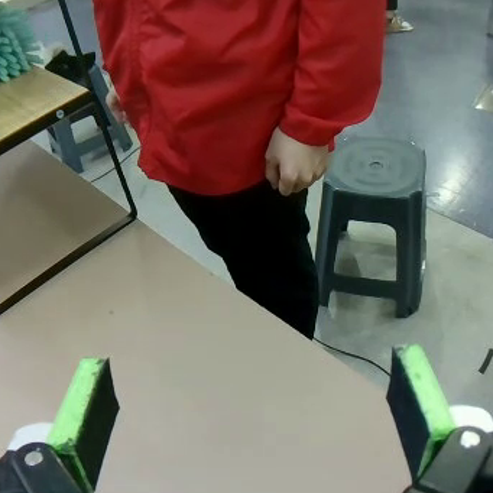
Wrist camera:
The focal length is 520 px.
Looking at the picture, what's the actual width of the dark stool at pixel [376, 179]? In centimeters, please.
27.3 centimeters.

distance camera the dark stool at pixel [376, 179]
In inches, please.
50.3 inches.

